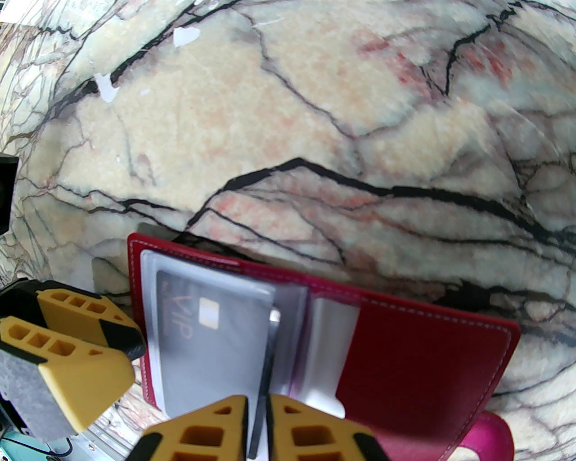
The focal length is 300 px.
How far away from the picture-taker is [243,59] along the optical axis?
9.7 centimetres

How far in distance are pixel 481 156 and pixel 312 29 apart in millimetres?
69

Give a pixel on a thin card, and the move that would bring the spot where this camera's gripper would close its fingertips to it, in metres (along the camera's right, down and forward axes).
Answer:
[265, 369], offset (0.000, -0.001, 0.009)

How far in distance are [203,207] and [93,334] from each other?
3.44 inches

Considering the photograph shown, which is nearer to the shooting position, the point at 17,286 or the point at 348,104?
the point at 348,104

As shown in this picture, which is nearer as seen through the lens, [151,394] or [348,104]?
[348,104]

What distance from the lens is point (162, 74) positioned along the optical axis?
0.114m

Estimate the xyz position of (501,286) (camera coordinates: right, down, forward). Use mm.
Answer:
(77, 17, 70)

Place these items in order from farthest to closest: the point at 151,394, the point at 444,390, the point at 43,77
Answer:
the point at 43,77 → the point at 151,394 → the point at 444,390

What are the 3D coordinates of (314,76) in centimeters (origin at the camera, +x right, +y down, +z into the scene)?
(1.8, -5.1, 8.7)

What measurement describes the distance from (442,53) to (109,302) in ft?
0.601

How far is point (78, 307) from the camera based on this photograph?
129 millimetres

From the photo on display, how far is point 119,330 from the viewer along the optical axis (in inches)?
5.05

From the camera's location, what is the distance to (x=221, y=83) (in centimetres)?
10.2

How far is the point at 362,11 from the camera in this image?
0.247 ft

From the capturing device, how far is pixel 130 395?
0.540 ft

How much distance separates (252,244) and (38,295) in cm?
12.1

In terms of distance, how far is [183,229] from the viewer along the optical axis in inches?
4.70
